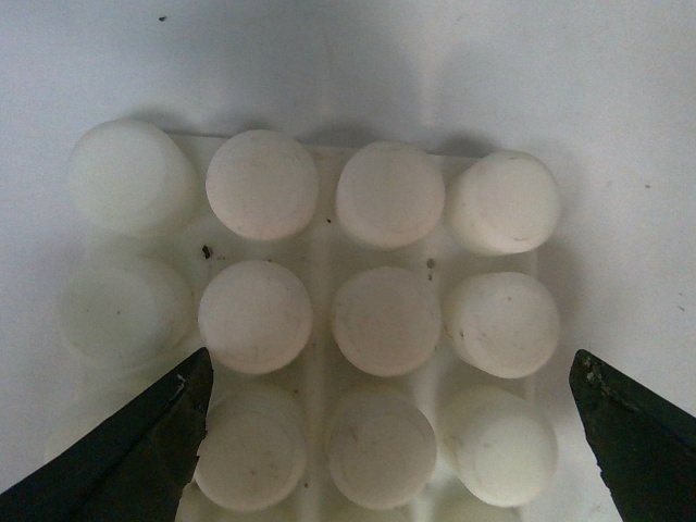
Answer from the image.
How far away does point column 204, row 87 sit from the point where this was shot? I need it in centimetres. Number only. 12.5
Report the point-to-point distance between point column 592, row 91 and point column 583, row 342. I need it in centimetres. Number only. 8.2
Can you tell how far point column 583, row 342 is from the camera? I need it in centimetres. Number only. 13.4
What distance is point column 191, row 179 from the camera at? I need it in centimetres. Number only. 10.6
Out of point column 592, row 91 and point column 398, row 496, which is closer in? point column 398, row 496
